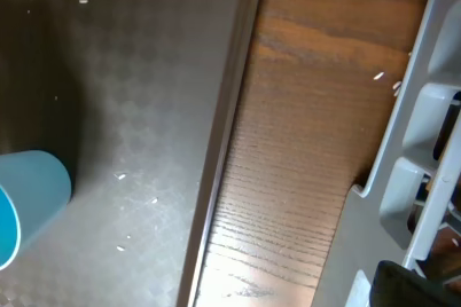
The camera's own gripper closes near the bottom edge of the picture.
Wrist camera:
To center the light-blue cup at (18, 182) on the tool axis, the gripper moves 11.1 cm to the left and 4.7 cm down.
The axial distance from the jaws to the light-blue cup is 14.8 cm.
